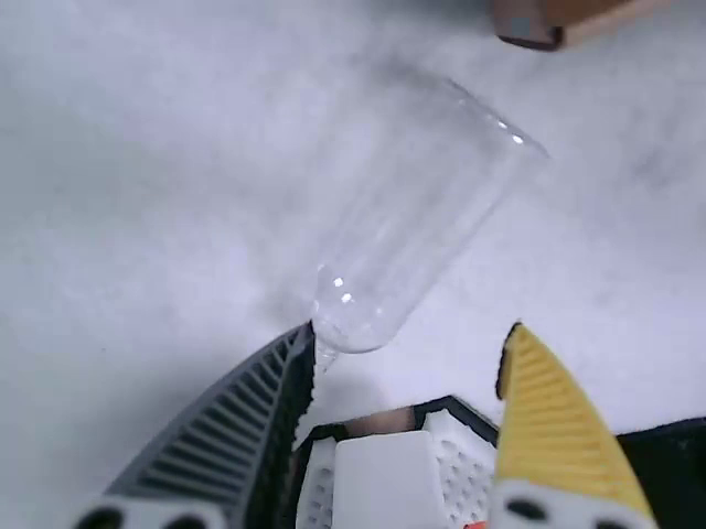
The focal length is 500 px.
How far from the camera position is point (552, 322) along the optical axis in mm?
208

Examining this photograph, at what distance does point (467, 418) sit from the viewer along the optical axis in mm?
231

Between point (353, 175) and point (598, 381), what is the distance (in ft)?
0.477

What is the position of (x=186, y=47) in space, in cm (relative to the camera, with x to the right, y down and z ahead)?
(-5.6, -7.3, 16.7)

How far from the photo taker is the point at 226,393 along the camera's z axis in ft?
0.329

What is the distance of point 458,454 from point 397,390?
4.2cm

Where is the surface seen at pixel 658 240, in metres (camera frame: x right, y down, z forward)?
(0.118, -0.010, 0.194)

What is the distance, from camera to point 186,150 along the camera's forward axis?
0.593 feet

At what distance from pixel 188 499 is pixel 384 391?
15.1 centimetres

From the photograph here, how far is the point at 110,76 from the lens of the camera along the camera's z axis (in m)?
0.171

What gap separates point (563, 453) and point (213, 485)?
0.193 ft

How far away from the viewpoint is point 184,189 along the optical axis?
186mm

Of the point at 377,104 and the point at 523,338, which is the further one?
the point at 377,104

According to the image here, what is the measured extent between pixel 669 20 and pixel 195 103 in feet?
0.532

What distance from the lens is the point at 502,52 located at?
0.168 metres

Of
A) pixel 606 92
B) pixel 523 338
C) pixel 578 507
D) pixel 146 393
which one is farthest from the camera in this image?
pixel 146 393

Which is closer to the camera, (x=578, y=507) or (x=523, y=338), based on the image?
(x=578, y=507)

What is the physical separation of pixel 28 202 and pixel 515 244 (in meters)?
0.187

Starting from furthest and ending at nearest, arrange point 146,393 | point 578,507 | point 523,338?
1. point 146,393
2. point 523,338
3. point 578,507

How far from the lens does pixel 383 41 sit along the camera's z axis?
6.57 inches

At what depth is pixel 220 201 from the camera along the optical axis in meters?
0.188

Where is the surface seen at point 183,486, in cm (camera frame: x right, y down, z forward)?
(-2.7, 3.5, 8.0)
